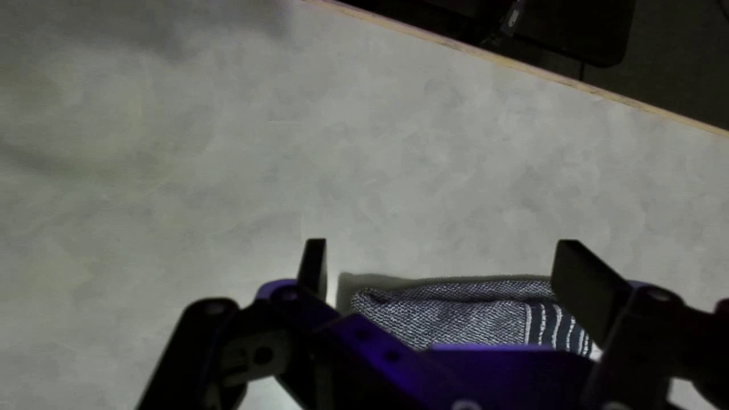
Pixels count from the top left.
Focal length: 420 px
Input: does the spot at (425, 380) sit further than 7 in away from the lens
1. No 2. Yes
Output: 1.
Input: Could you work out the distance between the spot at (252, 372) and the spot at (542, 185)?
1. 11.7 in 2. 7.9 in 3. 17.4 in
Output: 3.
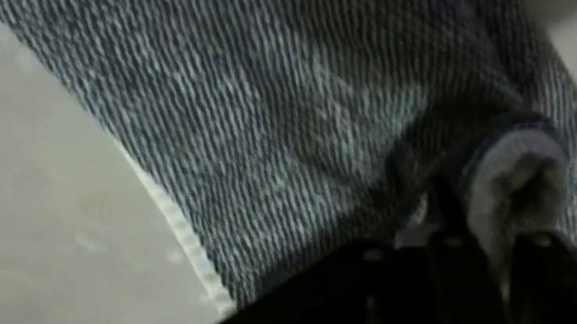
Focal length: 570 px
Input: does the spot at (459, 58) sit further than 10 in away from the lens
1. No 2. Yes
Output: 1.
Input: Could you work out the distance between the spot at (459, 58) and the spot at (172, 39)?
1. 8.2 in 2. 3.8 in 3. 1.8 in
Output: 2.
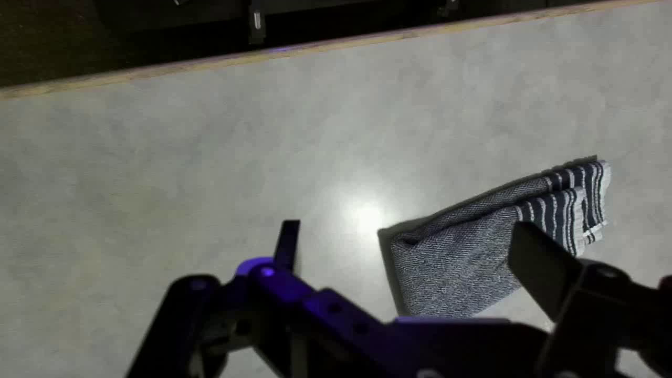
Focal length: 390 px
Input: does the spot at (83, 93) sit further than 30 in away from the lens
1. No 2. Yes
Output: 1.
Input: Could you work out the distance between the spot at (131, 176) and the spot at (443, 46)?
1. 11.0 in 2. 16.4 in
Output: 2.
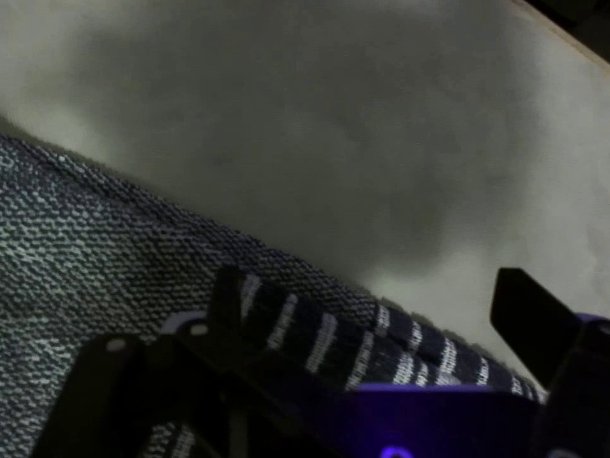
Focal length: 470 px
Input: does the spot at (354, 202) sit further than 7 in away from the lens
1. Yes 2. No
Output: 1.
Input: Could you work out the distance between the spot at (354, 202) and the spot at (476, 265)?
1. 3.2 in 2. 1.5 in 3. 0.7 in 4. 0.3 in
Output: 1.
